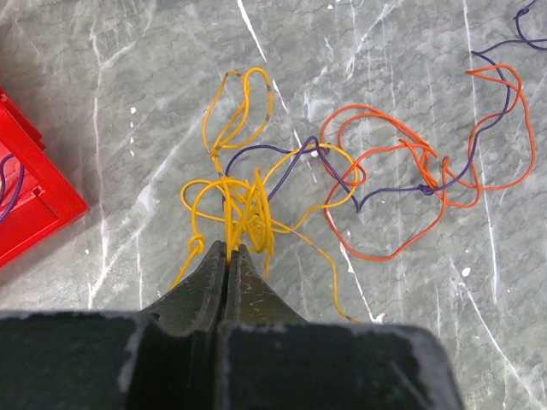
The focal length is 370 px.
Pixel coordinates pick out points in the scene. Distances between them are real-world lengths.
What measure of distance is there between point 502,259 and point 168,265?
24.9 cm

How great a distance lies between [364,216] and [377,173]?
34 millimetres

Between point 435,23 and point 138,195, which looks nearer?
point 138,195

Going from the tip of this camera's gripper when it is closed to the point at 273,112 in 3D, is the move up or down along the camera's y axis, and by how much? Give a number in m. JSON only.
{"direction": "up", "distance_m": 0.084}

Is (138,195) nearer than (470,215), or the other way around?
(138,195)

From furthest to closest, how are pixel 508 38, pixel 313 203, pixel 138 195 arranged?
pixel 508 38, pixel 313 203, pixel 138 195

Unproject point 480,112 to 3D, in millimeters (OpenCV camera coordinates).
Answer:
(169, -76, 312)

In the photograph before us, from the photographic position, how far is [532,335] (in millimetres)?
287

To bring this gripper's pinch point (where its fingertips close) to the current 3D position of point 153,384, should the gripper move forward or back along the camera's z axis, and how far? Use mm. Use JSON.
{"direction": "back", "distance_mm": 108}

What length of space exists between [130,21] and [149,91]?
53 millimetres

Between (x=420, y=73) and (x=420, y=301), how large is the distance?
0.585ft

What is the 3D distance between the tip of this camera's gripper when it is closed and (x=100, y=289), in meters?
0.113

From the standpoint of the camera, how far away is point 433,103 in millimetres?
301

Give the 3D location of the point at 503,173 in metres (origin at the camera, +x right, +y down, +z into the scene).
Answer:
(0.184, -0.025, 0.307)

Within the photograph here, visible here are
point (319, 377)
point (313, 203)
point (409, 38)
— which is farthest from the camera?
point (409, 38)

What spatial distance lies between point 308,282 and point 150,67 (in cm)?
18.0

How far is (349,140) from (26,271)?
228 millimetres

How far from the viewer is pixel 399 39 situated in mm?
304

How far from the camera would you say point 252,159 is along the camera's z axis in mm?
253

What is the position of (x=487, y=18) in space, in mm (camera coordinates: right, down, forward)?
(186, -163, 333)

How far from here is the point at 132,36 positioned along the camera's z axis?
0.807 ft

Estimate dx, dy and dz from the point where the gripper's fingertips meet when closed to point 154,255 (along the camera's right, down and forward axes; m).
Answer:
(-0.058, 0.013, 0.077)

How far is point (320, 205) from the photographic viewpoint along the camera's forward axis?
10.25 inches

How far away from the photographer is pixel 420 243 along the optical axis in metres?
0.276

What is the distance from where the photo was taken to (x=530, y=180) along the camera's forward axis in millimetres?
313

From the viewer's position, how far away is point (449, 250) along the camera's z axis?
0.923 feet

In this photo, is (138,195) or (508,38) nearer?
(138,195)
